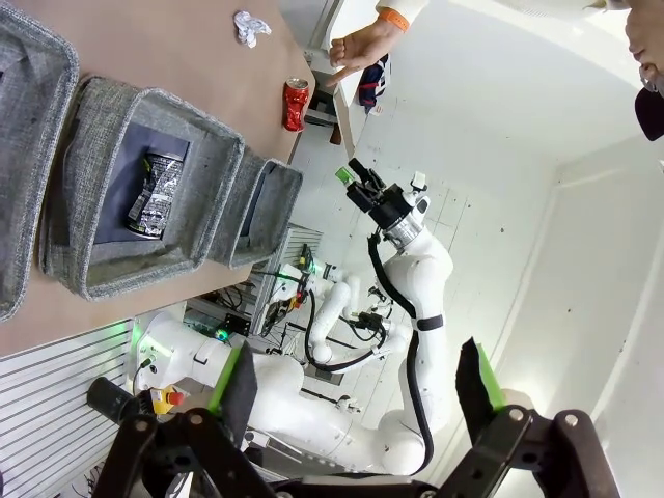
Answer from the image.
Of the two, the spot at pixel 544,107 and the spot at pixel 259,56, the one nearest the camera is the spot at pixel 259,56.
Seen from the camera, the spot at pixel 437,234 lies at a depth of 11.9 ft.
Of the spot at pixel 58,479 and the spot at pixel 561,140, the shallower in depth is the spot at pixel 58,479.
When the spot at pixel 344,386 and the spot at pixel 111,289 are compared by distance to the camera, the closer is the spot at pixel 111,289.
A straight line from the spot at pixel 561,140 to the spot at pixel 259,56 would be 10.0 ft long.
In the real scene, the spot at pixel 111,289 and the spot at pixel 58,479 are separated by 2.0 ft, point to point.
